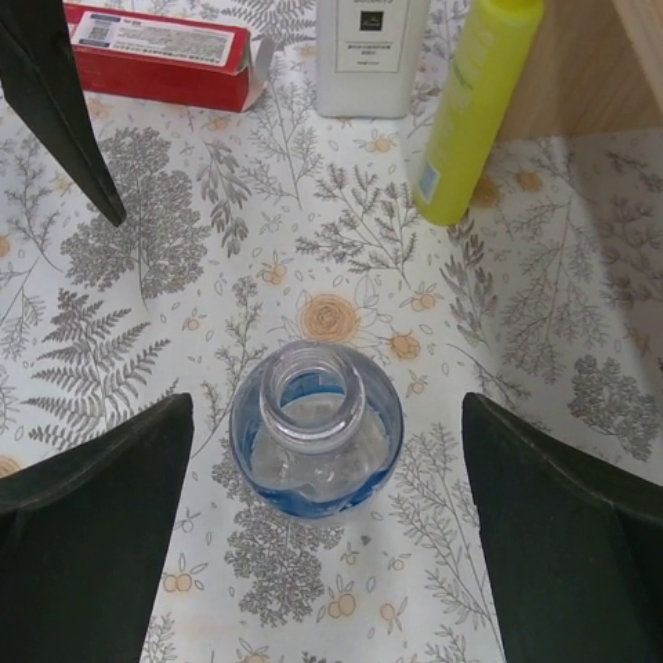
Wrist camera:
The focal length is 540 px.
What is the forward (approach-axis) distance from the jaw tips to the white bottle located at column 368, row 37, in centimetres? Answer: 31.2
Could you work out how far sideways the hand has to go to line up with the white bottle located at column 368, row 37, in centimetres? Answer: right by 2.5
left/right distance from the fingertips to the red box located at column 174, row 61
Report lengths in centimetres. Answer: left by 11.9
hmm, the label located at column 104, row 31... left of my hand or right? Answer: left
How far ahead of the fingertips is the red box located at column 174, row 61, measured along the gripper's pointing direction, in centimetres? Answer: 34.1
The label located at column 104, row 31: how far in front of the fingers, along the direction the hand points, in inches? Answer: 14.4
